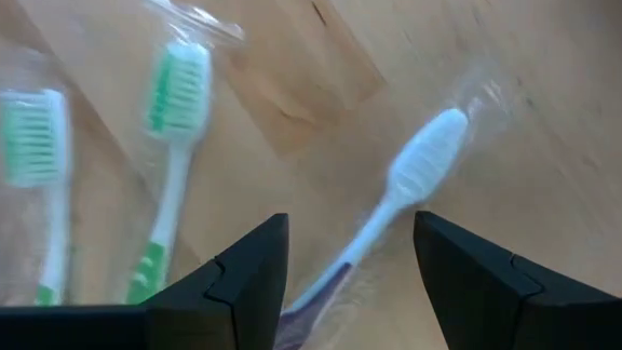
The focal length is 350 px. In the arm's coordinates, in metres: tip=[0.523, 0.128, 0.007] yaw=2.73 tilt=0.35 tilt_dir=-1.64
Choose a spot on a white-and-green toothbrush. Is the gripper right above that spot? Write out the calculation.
White-and-green toothbrush: at (36, 123)
Spot straight below the gripper: (359, 230)
Offset right in the picture ≈ -0.107 m
Offset up in the picture ≈ 0.034 m
Picture right, in the arm's axes = (cos(yaw), sin(yaw)) = (cos(2.73), sin(2.73)) = (-0.916, 0.400)
Picture up, in the arm's axes = (-sin(yaw), cos(yaw)) = (-0.400, -0.916)
Move = offset right × picture right + offset up × picture up = -0.107 × (-0.916, 0.400) + 0.034 × (-0.400, -0.916) = (0.084, -0.074) m
New position = tip + move = (0.523, 0.128) + (0.084, -0.074) = (0.607, 0.054) m
Length of the move = √(0.084² + (-0.074)²) = 0.112 m
Lined up (within 0.02 m)? 0.112 ≥ 0.02, so no
